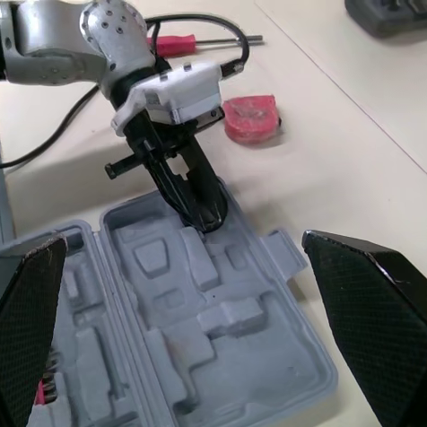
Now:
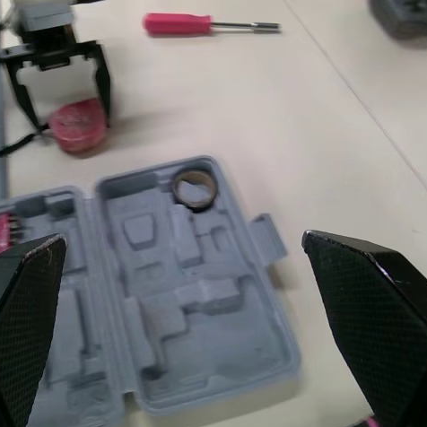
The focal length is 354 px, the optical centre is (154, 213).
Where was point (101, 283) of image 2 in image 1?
[121, 317]
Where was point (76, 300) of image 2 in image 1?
[97, 339]
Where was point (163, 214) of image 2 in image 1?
[174, 238]
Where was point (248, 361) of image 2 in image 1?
[282, 382]
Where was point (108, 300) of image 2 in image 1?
[130, 335]
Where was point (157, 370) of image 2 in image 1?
[189, 402]
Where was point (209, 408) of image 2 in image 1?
out of view
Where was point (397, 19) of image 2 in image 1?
[377, 18]
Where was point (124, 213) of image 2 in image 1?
[134, 242]
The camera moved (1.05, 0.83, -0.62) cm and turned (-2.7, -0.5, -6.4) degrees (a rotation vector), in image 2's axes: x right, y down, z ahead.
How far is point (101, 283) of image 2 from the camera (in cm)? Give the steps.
Same point in image 1: (121, 317)
Lens distortion: small
Without the rotation = (121, 317) rotated by (2.7, 0.5, 6.4) degrees = (114, 295)
Parallax in x = 114 - 101 = 13 px
Pixels from centre = 114 - 154 = -40 px
Depth = (focal length * move right - pixels from centre * move ahead) / parallax = (354 * 1.05 - (-40) * (-0.62)) / 13 = (371.7 - 24.8) / 13 = 346.9 / 13 = 26.7 cm
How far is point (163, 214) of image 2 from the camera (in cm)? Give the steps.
Same point in image 1: (174, 238)
Lens distortion: small
Without the rotation = (174, 238) rotated by (2.7, 0.5, 6.4) degrees = (175, 224)
Parallax in x = 175 - 163 = 12 px
Pixels from centre = 175 - 154 = 21 px
Depth = (focal length * move right - pixels from centre * move ahead) / parallax = (354 * 1.05 - 21 * (-0.62)) / 12 = (371.7 - (-13.02)) / 12 = 384.72 / 12 = 32.1 cm
